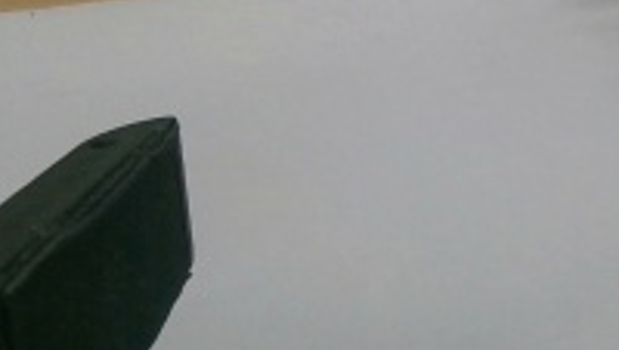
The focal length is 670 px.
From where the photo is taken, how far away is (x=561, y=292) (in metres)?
0.205

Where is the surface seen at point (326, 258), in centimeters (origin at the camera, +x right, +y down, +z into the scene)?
(0.7, 2.7, 22.3)

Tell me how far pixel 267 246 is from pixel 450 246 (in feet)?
0.198

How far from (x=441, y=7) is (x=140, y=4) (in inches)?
7.02

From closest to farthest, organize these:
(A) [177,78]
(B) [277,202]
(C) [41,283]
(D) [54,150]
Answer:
(C) [41,283] < (B) [277,202] < (D) [54,150] < (A) [177,78]

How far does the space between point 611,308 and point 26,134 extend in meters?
0.230

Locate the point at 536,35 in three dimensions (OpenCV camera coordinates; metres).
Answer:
(0.131, -0.080, 0.368)

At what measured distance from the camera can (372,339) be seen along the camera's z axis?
19.5cm

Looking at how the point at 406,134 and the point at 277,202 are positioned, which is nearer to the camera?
the point at 277,202

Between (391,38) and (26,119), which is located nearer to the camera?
(26,119)

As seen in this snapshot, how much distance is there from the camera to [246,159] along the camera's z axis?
272mm

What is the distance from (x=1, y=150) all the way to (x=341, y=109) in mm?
135

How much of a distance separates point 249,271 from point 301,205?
0.035 meters

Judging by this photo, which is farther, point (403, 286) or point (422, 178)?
point (422, 178)

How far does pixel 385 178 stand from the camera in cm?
25.8

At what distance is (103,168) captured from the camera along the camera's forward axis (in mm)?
81

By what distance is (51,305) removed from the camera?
0.218ft

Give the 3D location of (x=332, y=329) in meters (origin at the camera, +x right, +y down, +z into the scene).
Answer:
(0.008, 0.044, 0.199)

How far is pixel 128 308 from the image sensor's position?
8.0 cm

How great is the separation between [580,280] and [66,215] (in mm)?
180

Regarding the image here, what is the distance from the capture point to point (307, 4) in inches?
15.94

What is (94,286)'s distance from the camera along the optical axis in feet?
0.241

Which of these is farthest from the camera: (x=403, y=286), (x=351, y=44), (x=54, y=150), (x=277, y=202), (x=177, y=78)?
(x=351, y=44)
